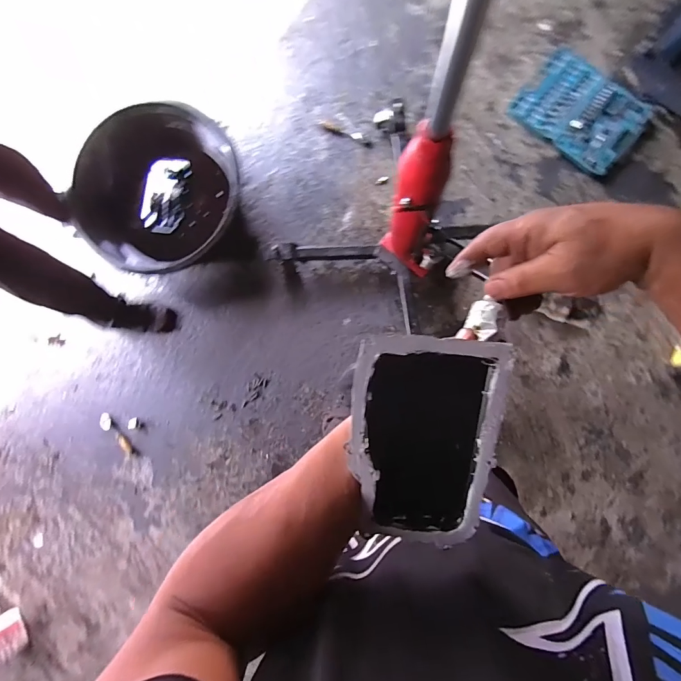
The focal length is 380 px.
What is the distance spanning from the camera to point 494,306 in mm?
308

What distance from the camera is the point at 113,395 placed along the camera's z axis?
4.500 feet

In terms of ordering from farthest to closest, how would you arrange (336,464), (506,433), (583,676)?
(506,433) > (336,464) > (583,676)

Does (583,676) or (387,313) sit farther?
(387,313)

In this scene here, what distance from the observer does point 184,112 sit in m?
1.246

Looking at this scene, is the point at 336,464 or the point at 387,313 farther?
the point at 387,313

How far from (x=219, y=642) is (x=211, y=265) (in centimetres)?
124.4

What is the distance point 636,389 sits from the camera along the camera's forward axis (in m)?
1.199

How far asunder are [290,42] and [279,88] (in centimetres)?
15.7

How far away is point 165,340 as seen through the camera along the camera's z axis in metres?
1.358

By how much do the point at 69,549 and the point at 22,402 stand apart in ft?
1.836

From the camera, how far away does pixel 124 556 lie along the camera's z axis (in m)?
1.324

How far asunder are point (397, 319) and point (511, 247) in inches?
39.59

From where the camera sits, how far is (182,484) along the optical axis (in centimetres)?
132.7

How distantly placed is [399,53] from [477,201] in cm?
59.2

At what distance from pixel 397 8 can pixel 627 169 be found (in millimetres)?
958

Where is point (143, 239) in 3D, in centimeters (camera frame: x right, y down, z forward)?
(-69.4, -35.5, 133.4)

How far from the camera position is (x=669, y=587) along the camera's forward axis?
45.89 inches

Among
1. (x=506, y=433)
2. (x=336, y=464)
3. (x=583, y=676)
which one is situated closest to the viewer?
(x=583, y=676)

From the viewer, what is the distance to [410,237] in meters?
1.159

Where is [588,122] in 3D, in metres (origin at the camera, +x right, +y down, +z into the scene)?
(0.821, -0.722, 1.251)

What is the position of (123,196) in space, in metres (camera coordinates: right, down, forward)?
(-0.743, -0.492, 1.296)
